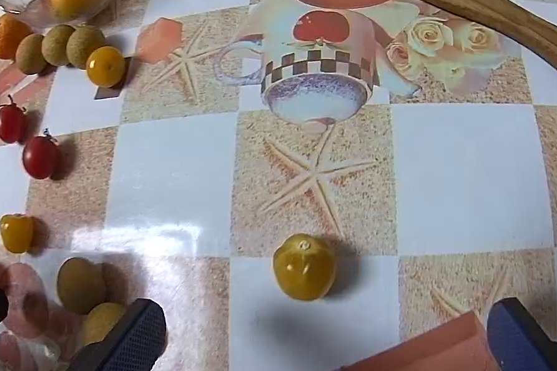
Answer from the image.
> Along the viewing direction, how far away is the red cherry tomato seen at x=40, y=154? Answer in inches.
6 in
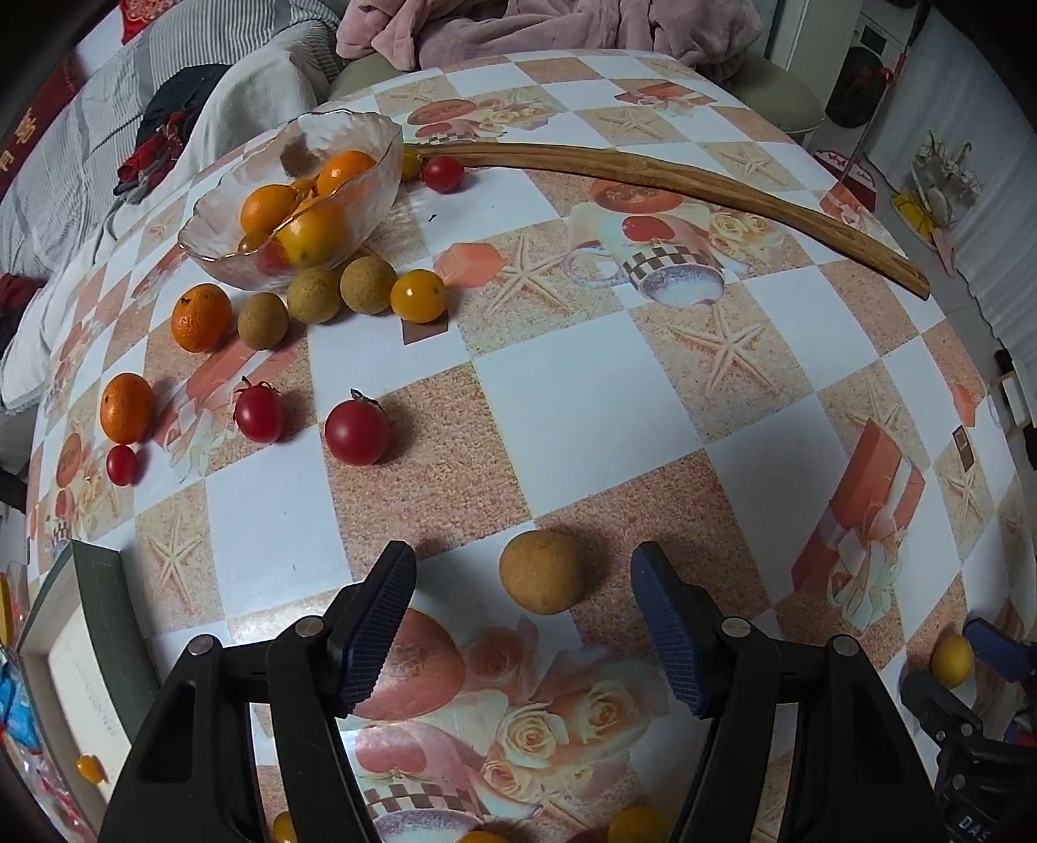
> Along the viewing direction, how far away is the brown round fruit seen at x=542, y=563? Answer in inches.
4 in
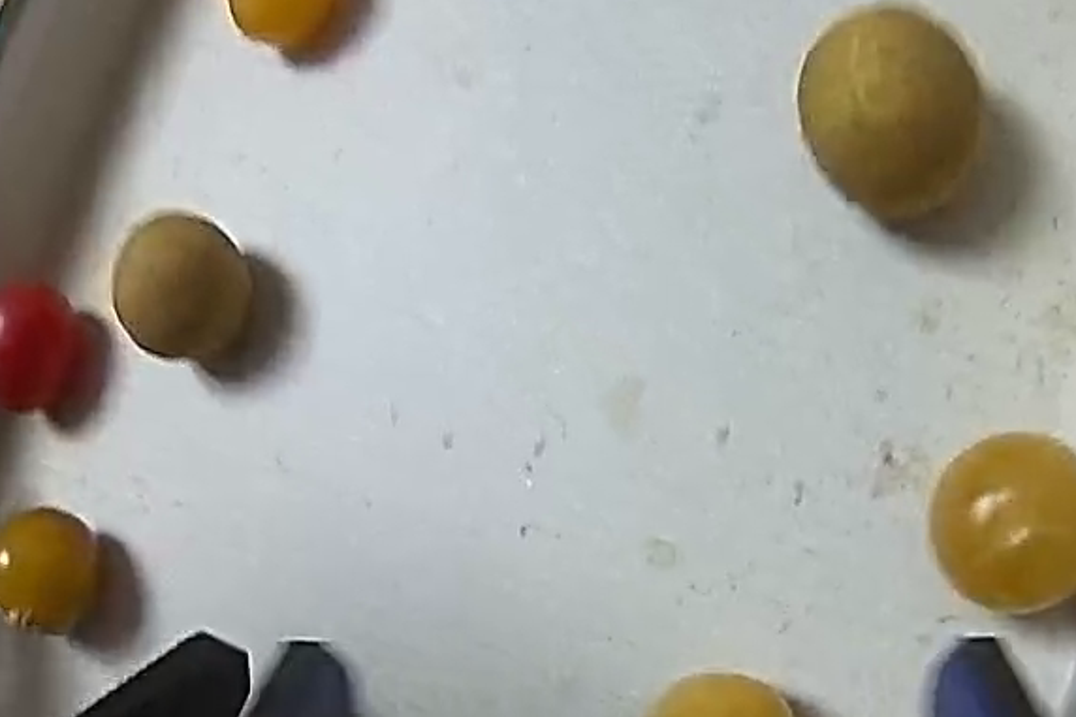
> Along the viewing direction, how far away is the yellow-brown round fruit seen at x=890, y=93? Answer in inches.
5 in
